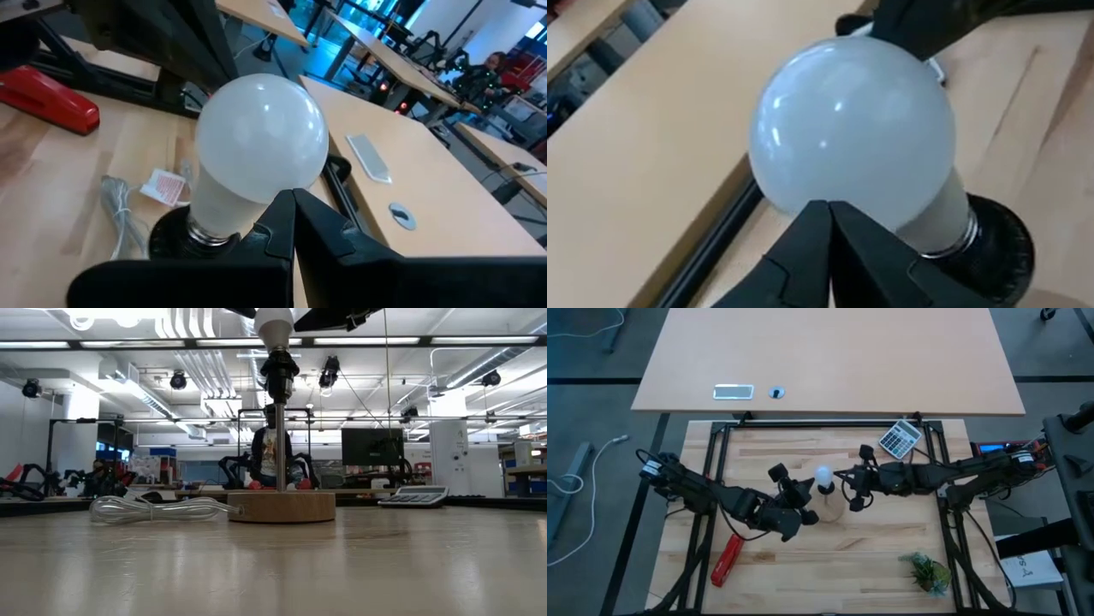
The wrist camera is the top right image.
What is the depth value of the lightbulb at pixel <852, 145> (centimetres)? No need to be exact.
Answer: 12
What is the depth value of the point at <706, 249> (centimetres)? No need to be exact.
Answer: 54
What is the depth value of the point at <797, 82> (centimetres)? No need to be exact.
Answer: 13
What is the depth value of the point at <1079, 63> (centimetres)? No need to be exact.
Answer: 49
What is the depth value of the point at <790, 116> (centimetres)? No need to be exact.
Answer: 12
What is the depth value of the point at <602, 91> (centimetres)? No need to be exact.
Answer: 117
